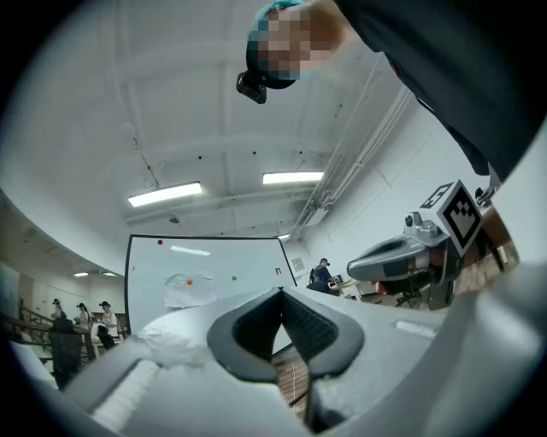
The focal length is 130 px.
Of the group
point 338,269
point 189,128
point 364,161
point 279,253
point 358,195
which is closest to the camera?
point 279,253

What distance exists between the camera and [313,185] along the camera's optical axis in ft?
12.280

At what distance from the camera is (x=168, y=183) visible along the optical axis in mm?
2318

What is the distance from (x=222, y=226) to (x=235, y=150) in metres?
2.454

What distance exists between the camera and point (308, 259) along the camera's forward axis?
18.366ft

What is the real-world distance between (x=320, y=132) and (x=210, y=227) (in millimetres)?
3988

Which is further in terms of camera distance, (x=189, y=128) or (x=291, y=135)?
(x=291, y=135)

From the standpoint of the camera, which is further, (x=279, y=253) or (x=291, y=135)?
(x=291, y=135)

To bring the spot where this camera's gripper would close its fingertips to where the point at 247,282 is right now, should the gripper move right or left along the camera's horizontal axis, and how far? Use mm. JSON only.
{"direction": "left", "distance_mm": 209}

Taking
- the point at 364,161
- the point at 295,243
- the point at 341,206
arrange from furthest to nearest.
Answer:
the point at 295,243, the point at 341,206, the point at 364,161

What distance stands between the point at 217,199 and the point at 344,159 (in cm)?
336.3

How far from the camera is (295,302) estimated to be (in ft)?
0.279

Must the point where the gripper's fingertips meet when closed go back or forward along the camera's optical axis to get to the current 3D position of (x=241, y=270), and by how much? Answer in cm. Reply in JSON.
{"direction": "forward", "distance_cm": 77.9}

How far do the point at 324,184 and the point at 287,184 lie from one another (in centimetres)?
102.2

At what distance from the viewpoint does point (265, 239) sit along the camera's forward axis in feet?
3.978

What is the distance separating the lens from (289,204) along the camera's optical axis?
4138 mm

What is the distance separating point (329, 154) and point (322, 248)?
3375mm

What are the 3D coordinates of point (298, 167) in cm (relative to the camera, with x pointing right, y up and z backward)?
(61.5, 137.7, -322.8)

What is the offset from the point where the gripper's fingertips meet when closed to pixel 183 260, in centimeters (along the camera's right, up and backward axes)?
(-59.2, -20.8, -58.7)

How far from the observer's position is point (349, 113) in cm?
226.4

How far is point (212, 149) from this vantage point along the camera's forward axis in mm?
2171

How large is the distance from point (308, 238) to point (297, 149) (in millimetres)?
3870

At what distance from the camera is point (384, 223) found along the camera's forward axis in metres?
2.522

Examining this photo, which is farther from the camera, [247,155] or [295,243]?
[295,243]

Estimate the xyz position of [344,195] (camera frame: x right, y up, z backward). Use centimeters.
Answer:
(204.2, 73.1, -348.8)

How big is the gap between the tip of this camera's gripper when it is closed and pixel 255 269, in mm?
935

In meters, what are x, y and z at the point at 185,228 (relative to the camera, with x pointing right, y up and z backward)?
(-2.607, -0.247, -3.278)
